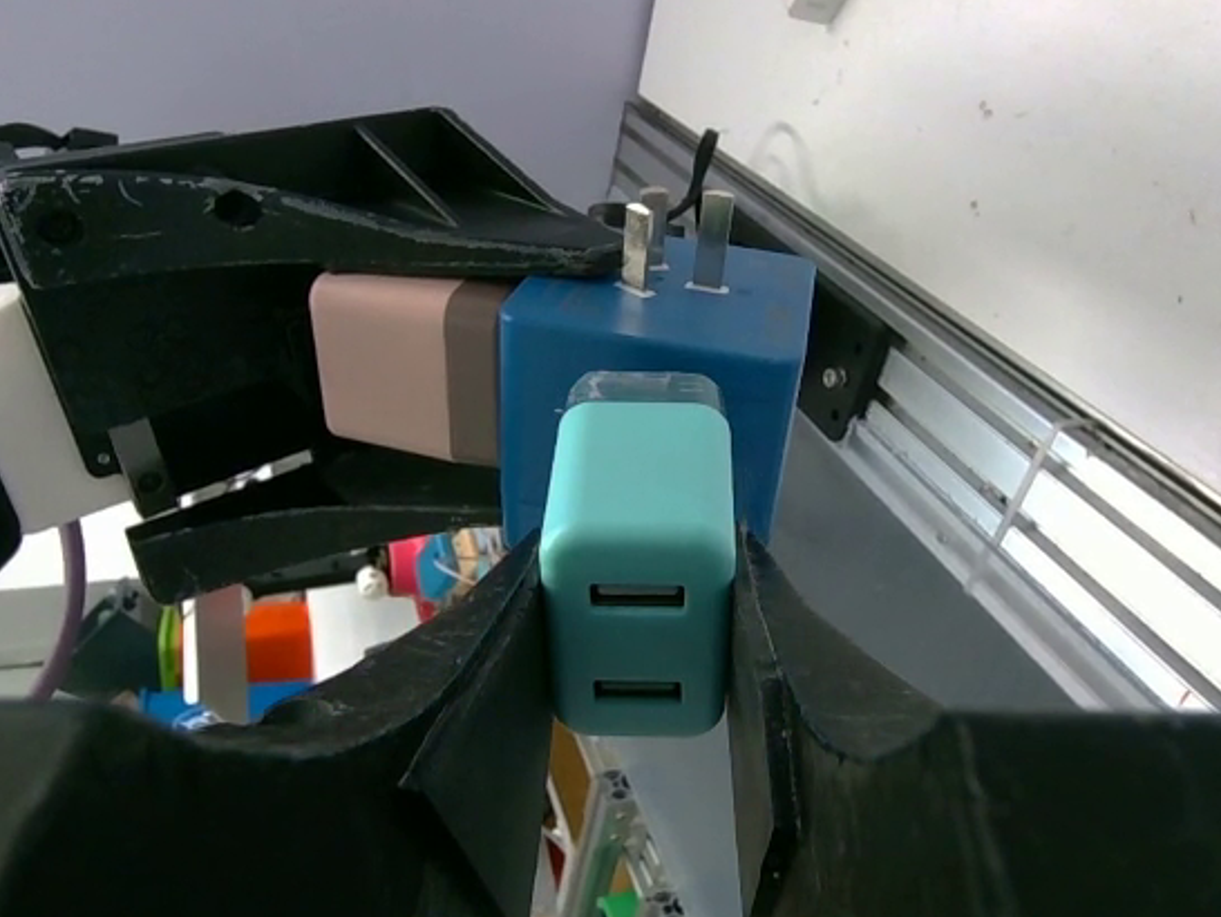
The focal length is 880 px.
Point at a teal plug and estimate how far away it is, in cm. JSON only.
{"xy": [640, 528], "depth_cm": 11.3}
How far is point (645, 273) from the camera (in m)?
0.177
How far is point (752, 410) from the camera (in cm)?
16.9
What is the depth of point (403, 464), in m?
0.230
